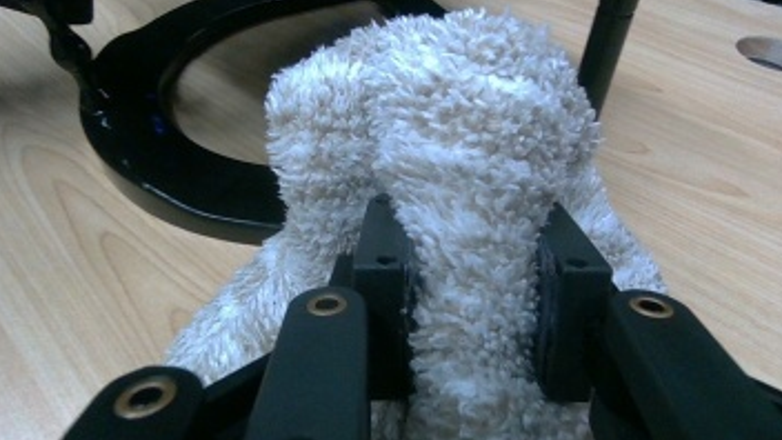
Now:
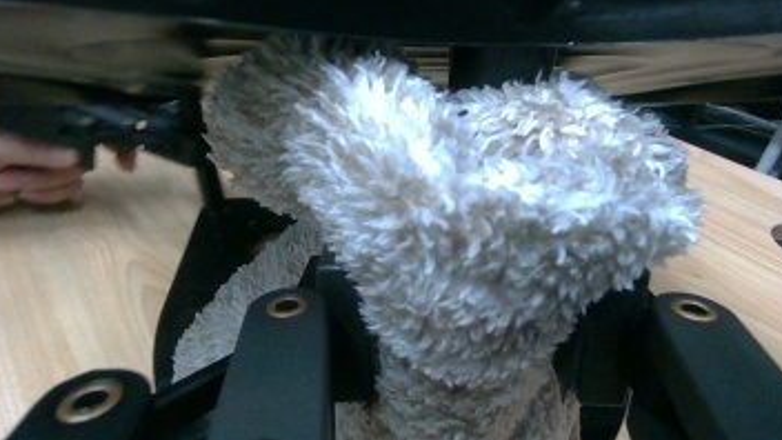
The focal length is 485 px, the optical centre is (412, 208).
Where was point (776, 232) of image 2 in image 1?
[741, 46]
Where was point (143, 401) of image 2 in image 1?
on the gripper
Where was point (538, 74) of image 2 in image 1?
out of view
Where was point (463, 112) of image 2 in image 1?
out of view
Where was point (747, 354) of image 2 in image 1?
on the gripper
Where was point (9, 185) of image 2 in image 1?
out of view
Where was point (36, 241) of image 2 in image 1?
out of view
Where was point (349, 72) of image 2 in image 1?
out of view
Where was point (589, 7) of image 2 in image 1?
out of view
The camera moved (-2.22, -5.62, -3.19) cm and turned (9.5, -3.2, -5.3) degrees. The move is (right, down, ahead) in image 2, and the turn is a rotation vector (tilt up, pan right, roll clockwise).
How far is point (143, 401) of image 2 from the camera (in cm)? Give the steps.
Same point in image 1: it moves with the camera, so can't triangulate
Depth by eye ≈ 5.5 cm
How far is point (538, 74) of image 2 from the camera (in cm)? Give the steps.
Same point in image 1: out of view, so can't triangulate
Depth by eye ≈ 6.9 cm
